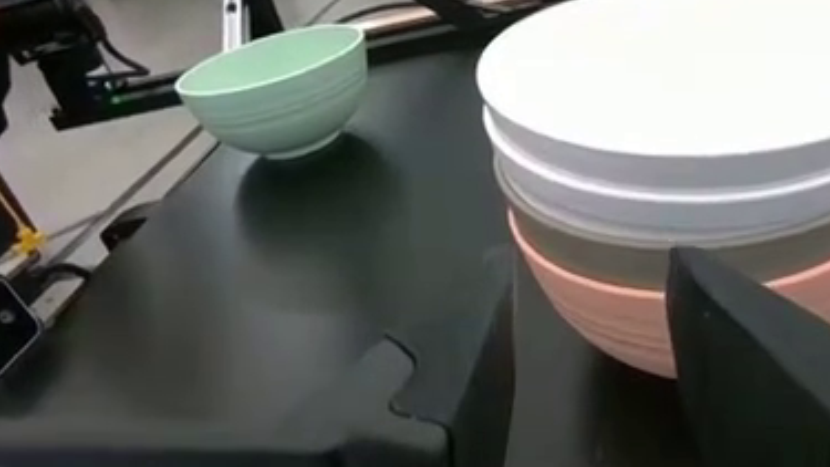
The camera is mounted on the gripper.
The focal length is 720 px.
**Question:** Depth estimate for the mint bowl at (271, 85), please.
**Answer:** ~50.5 cm

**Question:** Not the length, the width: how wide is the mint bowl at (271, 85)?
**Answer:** ~12.8 cm

